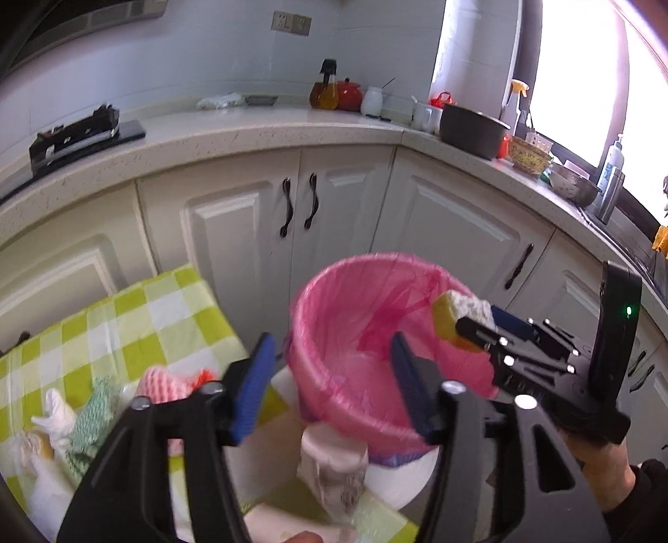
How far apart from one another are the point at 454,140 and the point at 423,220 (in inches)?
8.97

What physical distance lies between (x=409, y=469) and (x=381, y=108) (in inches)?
38.61

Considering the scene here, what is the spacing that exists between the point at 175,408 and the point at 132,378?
23.7 centimetres

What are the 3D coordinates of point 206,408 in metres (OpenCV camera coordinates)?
(-0.039, 0.042, 0.066)

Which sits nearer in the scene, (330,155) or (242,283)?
(330,155)

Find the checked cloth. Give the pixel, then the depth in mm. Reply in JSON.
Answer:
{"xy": [126, 329], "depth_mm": 256}

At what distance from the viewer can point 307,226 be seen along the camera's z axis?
1.862 ft

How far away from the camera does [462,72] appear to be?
2.322 ft

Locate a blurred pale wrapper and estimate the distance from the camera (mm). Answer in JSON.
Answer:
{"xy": [338, 472], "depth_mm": 135}

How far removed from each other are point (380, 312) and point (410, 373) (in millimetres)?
302

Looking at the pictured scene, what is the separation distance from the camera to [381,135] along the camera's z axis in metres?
0.510

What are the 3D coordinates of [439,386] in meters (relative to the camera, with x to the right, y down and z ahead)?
(0.038, 0.040, 0.080)

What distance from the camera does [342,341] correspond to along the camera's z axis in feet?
1.356

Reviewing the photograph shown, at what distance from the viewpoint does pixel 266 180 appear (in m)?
0.425

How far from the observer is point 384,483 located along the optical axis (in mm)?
243

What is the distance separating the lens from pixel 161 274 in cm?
34.3

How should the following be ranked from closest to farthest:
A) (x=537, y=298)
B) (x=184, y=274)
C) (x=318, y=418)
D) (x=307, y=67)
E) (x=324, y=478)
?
(x=324, y=478)
(x=318, y=418)
(x=184, y=274)
(x=537, y=298)
(x=307, y=67)

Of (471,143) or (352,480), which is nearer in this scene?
(352,480)

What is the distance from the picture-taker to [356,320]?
397mm
